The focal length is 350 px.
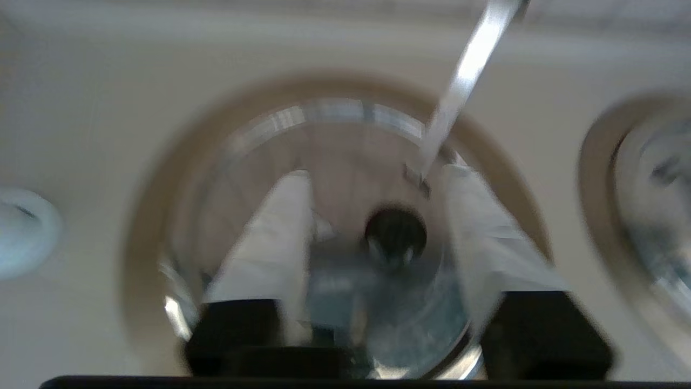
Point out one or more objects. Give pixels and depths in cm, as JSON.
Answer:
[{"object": "black knob", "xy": [395, 234], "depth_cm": 24.5}]

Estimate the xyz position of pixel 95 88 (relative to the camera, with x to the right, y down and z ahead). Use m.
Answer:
(-0.225, -0.099, 0.311)

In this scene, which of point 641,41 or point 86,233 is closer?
point 86,233

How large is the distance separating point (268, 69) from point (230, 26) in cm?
5.9

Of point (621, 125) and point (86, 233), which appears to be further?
point (621, 125)

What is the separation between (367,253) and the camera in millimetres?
266

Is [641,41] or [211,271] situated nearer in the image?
[211,271]

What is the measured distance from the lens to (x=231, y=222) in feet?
0.86

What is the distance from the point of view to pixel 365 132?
0.32 meters

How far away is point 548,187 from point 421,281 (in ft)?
0.50

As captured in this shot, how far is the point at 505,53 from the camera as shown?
0.39 m

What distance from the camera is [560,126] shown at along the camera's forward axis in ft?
1.14

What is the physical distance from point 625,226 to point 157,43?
46.1 centimetres

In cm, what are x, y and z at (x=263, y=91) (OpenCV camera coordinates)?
(-7.7, -10.1, 32.6)

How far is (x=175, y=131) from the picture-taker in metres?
0.30

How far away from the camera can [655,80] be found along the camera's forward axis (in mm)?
383

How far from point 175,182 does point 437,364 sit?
23.1 cm

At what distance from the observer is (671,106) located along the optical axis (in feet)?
1.19
